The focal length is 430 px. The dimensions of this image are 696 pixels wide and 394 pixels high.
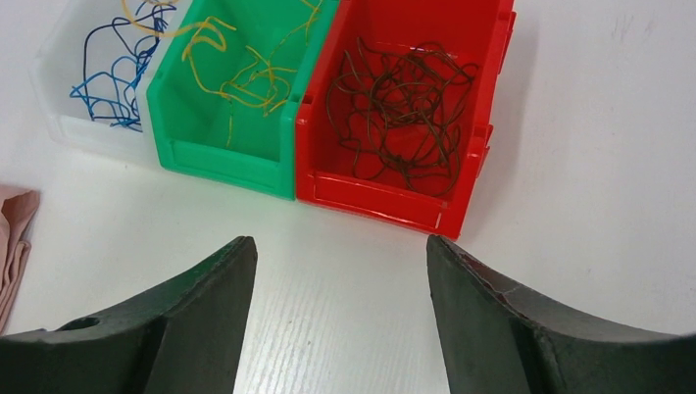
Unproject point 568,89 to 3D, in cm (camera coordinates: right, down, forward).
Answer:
(17.7, -8.6, 34.0)

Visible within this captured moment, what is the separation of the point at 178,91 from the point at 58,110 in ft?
0.403

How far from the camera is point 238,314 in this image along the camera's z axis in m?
0.125

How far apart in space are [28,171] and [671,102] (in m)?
0.566

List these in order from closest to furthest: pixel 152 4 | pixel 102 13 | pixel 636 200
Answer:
pixel 636 200 < pixel 102 13 < pixel 152 4

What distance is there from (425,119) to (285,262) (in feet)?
0.516

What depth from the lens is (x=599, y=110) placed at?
0.330m

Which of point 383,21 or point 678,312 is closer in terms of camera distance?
point 678,312

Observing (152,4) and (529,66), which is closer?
(529,66)

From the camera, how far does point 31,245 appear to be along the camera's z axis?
37.6 centimetres

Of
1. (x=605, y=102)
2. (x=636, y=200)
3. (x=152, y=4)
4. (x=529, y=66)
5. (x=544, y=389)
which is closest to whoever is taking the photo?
(x=544, y=389)

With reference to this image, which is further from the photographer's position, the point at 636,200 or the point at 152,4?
the point at 152,4

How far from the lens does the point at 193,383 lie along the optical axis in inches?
3.47

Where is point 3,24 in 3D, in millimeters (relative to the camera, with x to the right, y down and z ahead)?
(-402, -201, 485)

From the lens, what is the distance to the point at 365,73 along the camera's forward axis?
34.9 cm

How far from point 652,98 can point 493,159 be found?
0.130 m

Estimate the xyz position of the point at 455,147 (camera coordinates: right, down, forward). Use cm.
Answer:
(8.2, -3.8, 32.4)

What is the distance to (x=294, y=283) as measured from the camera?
1.062 feet

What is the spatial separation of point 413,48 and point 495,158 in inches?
4.65

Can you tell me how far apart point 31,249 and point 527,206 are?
16.67 inches

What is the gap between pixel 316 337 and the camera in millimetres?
307

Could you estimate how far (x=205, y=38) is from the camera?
1.124 feet

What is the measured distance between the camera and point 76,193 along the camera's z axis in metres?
0.387
